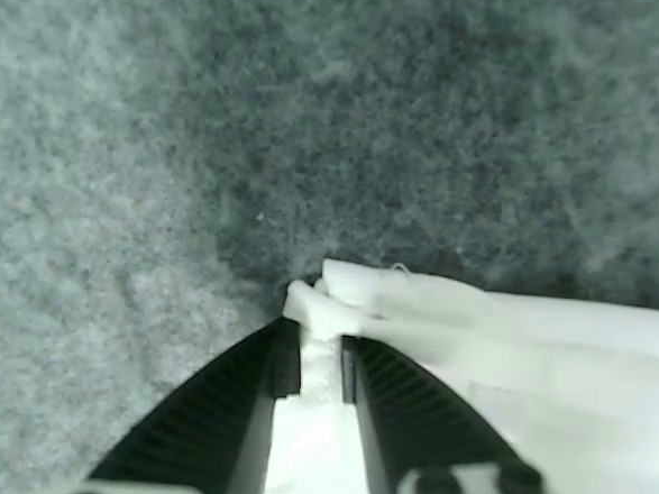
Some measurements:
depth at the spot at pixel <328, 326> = 13cm.
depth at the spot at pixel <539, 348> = 13cm.
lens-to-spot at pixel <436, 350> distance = 13cm.
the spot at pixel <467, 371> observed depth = 13cm.
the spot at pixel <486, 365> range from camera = 13cm.
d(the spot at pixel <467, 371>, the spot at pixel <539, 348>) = 2cm.
